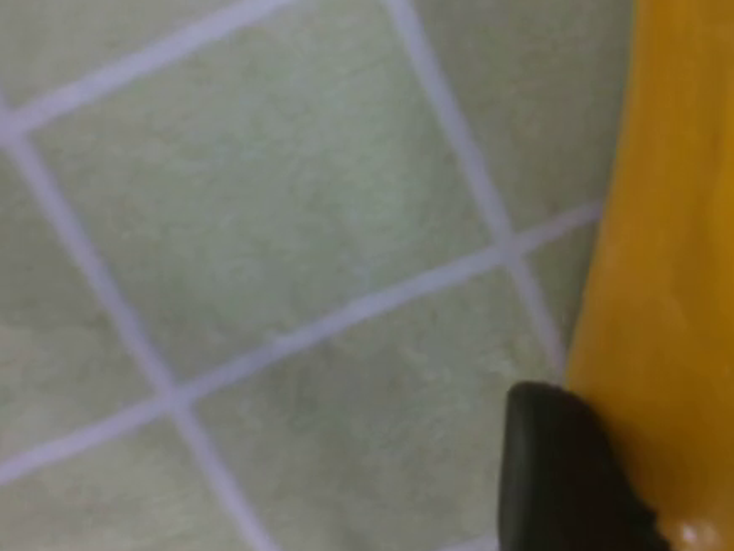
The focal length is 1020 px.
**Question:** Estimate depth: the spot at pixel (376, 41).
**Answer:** Approximately 5.0 in.

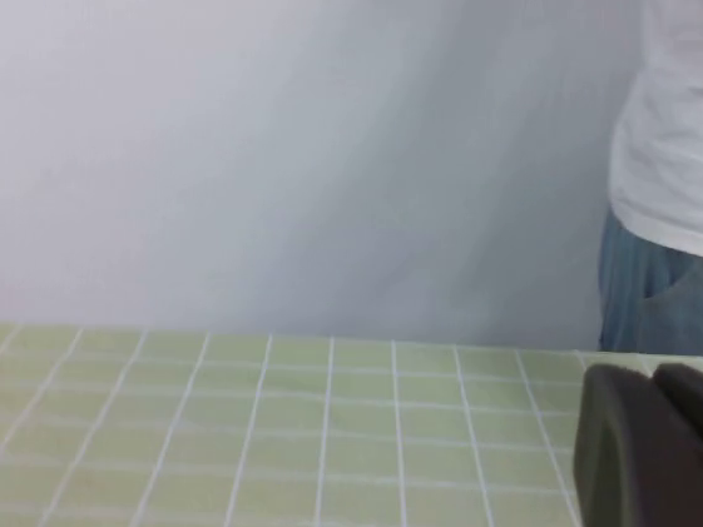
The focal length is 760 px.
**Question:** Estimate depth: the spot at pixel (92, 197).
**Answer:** Approximately 30.1 in.

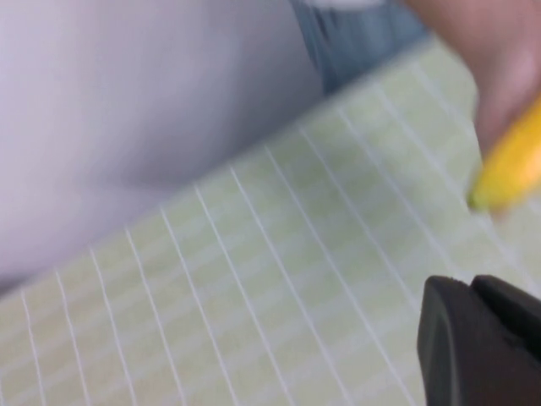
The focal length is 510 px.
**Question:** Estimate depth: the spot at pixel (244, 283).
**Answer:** Approximately 21.8 in.

